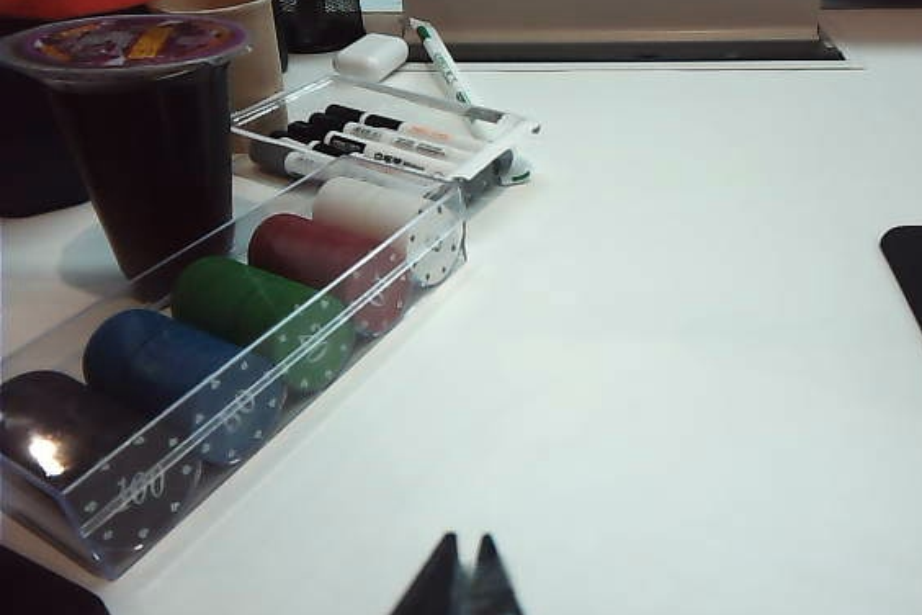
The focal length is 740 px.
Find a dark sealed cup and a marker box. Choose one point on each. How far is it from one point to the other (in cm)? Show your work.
Dark sealed cup: at (139, 136), depth ≈ 29.7 cm
Marker box: at (384, 143), depth ≈ 44.2 cm
Offset in the image plane ≈ 7.1 cm
Depth offset = 44.2 - 29.7 = 14.5 cm
Straight-line distance = sqrt(offset in the image plane^2 + depth offset^2) = sqrt(7.1^2 + 14.5^2) = 16.1 cm
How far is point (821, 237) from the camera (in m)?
0.381
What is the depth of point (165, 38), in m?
0.312
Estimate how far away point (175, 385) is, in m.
0.253
